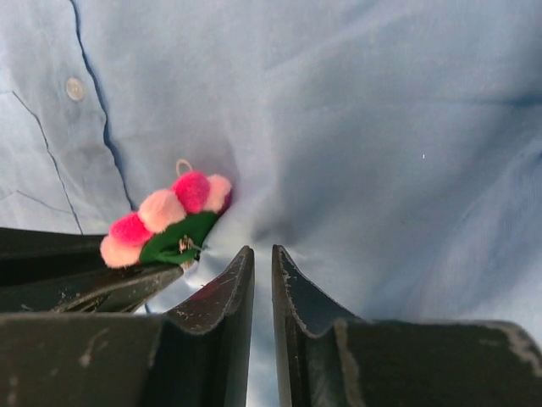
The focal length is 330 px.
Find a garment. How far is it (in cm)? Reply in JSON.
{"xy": [371, 127], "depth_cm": 12.1}
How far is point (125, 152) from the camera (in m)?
0.184
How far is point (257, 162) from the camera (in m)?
0.149
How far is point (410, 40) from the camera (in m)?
0.108
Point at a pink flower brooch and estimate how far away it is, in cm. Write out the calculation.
Position in the image: (172, 224)
Opposite edges: (119, 267), (229, 182)
Size in pixels = √((229 - 119)² + (267 - 182)²) = 139 px
Real size ≈ 5.9 cm
Depth = focal length × real size / size in pixels = 330 × 5.9 / 139 = 14.0 cm
